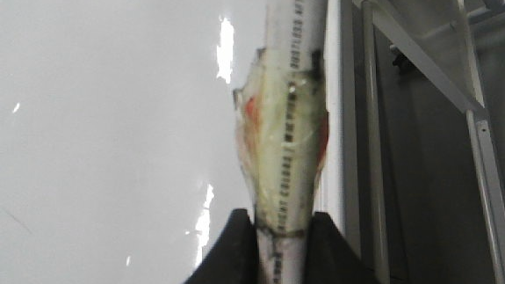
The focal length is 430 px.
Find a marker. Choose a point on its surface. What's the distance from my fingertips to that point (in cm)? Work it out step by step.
Where the fingertips would meet: at (280, 242), depth ~ 11.6 cm
Marker: at (291, 128), depth ~ 10.1 cm
Ahead = object depth - fingertip depth = 10.1 - 11.6 = -1.5 cm
Right of the fingertips ~ 0.3 cm
Down from the fingertips ~ -3.1 cm
Straight-line distance = sqrt(ahead**2 + right**2 + down**2) = sqrt((-1.5)**2 + 0.3**2 + (-3.1)**2) = 3.5 cm
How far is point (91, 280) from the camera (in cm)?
18.1
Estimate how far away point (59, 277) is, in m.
0.179
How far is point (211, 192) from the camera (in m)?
0.209
